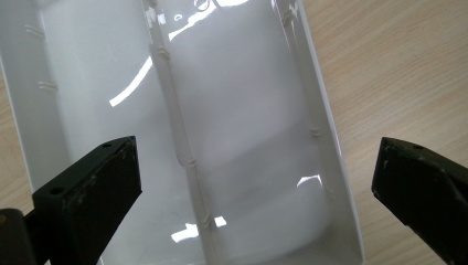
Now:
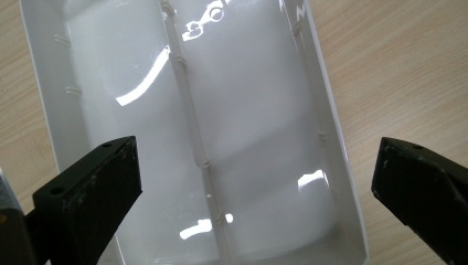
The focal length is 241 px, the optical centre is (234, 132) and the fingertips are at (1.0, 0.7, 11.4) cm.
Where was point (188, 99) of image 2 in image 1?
[172, 97]
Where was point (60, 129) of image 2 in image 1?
[31, 128]
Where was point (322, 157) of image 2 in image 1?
[315, 155]
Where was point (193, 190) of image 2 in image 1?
[178, 192]
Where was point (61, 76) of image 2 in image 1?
[33, 70]
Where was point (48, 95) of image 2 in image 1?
[16, 92]
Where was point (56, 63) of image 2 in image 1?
[27, 56]
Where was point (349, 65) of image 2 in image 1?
[342, 57]
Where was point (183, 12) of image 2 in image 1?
[166, 2]
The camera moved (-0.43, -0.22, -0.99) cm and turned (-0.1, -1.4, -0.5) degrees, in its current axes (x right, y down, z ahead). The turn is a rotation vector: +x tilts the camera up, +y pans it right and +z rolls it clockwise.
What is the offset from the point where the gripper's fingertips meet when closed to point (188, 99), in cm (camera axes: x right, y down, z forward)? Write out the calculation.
Same point in image 1: (172, 97)
Lens distortion: small
Without the rotation = (172, 97) rotated by (0.1, 1.4, 0.5) degrees = (179, 96)
Disparity in x = 179 − 188 = -9 px, too small to triangulate
Depth by eye ≈ 17.2 cm
Right of the camera = (x − centre x) × depth ÷ focal length = (188 − 234) × 17.2 ÷ 241 = -3.3 cm
Down from the camera = (y − centre y) × depth ÷ focal length = (99 − 132) × 17.2 ÷ 241 = -2.4 cm
From the fingertips = (right, down, depth) − fingertips = (-3.3, -2.4, 17.2) − (1.0, 0.7, 11.4) = (-4.3, -3.1, 5.8) cm
Between the fingers? no
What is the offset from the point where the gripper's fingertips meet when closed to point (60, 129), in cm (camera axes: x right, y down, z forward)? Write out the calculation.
Same point in image 1: (31, 128)
Lens distortion: small
Without the rotation = (31, 128) rotated by (0.1, 1.4, 0.5) degrees = (41, 126)
Disparity in x = 41 − 60 = -19 px
Pixels from centre = 41 − 234 = -193 px
Depth = (focal length × move right − pixels from centre × move ahead) ÷ disparity = (241 × (-0.43) − (-193) × (-0.99)) ÷ (-19) = (-103.63 − 191.07) ÷ (-19) = -294.7 ÷ (-19) = 15.5 cm
Right of the camera = (x − centre x) × depth ÷ focal length = (60 − 234) × 15.5 ÷ 241 = -11.2 cm
Down from the camera = (y − centre y) × depth ÷ focal length = (129 − 132) × 15.5 ÷ 241 = -0.2 cm
From the fingertips = (right, down, depth) − fingertips = (-11.2, -0.2, 15.5) − (1.0, 0.7, 11.4) = (-12.2, -0.9, 4.1) cm
Between the fingers? no
